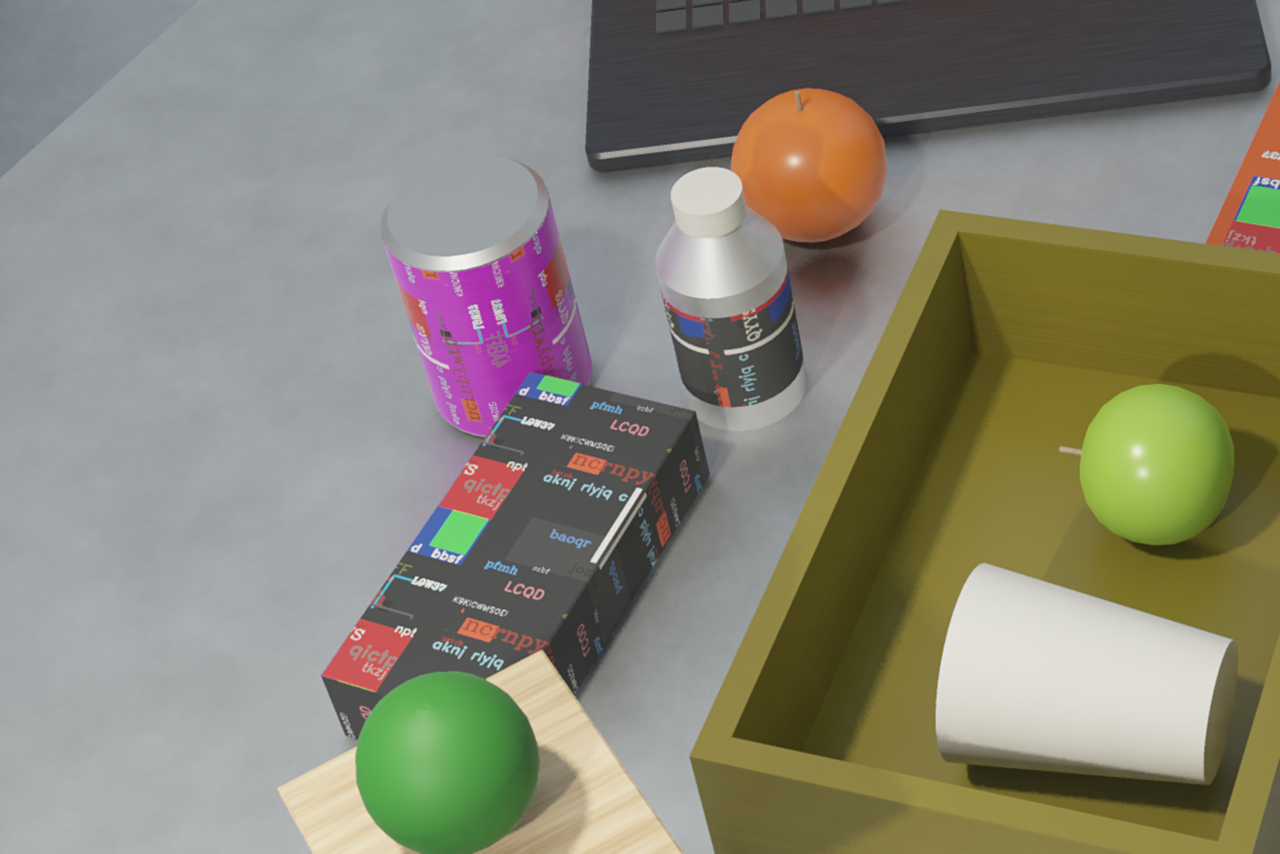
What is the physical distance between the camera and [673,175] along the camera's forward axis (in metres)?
1.301

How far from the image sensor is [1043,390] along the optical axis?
1152mm

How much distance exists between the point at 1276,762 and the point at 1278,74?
0.472 m

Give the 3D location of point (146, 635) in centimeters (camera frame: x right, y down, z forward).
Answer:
(-21.3, 9.0, 114.7)

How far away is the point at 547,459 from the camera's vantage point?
3.680ft

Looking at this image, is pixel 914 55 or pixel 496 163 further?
pixel 914 55

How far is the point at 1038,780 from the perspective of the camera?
101.0 centimetres

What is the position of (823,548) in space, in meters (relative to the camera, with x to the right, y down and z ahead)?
(0.071, 0.047, 1.023)

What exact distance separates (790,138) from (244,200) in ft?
0.995

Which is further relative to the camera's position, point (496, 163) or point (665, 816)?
point (496, 163)

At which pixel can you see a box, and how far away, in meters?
(529,544), 1.089 meters

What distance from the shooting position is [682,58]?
1.346m

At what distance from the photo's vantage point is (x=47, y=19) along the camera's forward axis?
299.9cm

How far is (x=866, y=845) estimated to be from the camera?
0.954m

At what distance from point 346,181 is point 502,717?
0.589 meters

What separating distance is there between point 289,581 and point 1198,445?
1.288 ft

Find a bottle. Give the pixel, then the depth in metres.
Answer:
(729, 306), 1.118 metres

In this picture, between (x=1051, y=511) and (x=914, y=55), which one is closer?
(x=1051, y=511)

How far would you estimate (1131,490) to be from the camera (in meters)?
1.041
